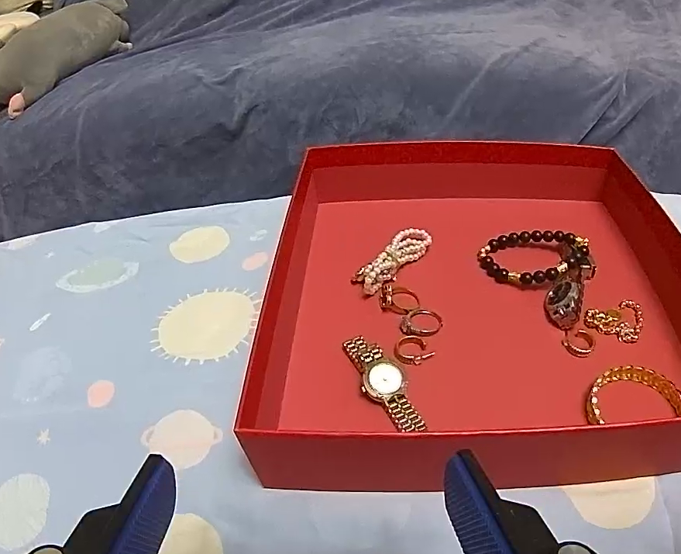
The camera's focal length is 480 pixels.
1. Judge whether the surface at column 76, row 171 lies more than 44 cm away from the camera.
yes
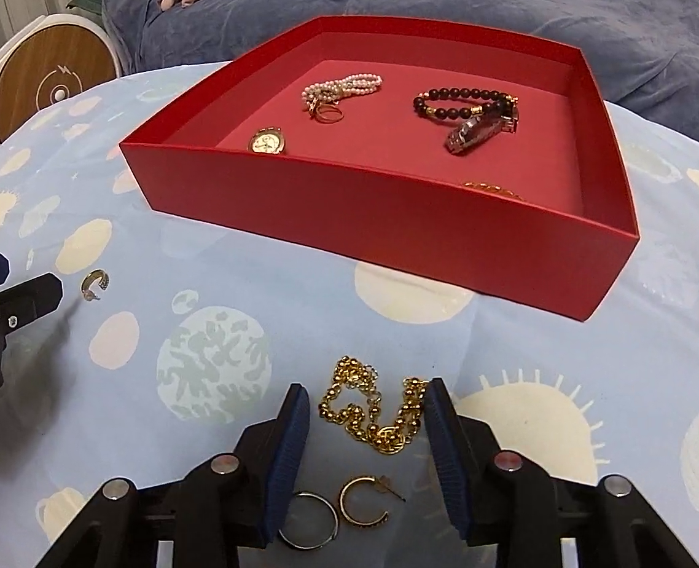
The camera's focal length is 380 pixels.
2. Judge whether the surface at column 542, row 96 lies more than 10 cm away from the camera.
yes
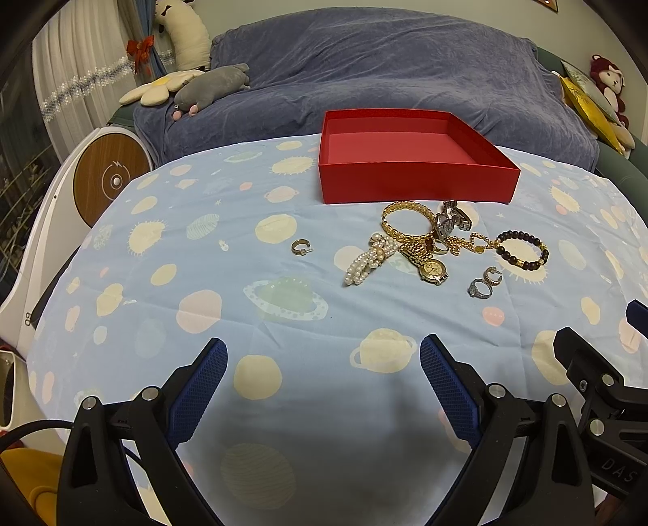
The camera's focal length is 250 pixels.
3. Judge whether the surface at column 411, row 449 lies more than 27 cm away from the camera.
no
